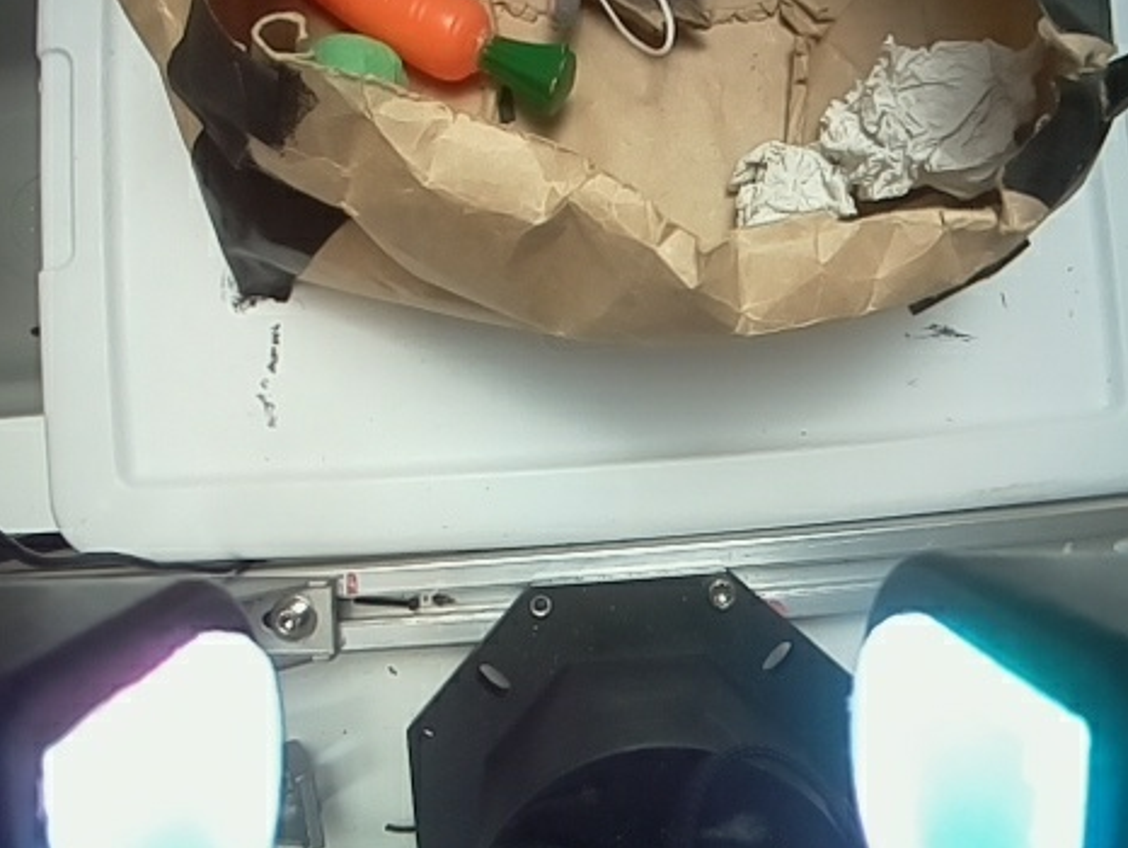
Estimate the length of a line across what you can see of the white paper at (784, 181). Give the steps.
Real size ~ 3.8 cm
Endpoints: (731, 187), (842, 176)
Size in the image = sqrt((842 - 731)**2 + (187 - 176)**2) = 112 px
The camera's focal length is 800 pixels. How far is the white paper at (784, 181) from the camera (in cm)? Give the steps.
Depth = focal length * real size / size in the image = 800 * 3.8 / 112 = 27.1 cm
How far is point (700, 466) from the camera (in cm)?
28.4
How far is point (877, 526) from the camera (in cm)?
28.4
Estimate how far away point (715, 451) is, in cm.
28.5
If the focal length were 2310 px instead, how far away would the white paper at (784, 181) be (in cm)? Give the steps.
Depth = focal length * real size / size in the image = 2310 * 3.8 / 112 = 78.4 cm
